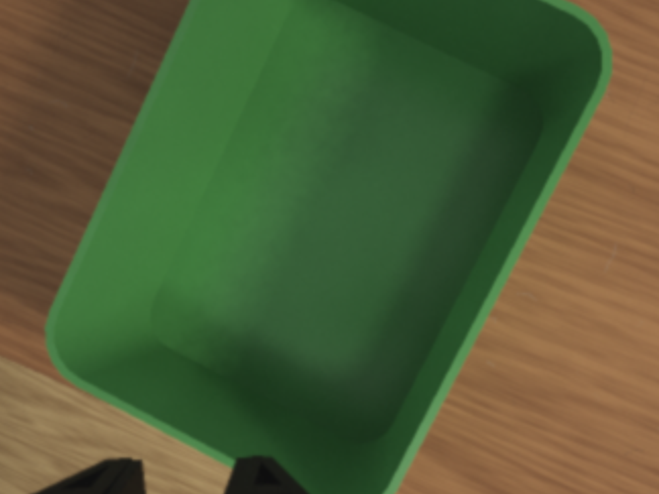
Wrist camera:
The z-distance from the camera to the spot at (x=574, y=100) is 22.5 cm.
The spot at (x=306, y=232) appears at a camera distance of 29.3 cm.
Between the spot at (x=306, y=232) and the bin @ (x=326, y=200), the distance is 2.1 cm.
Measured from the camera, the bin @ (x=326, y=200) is 29.3 cm away.
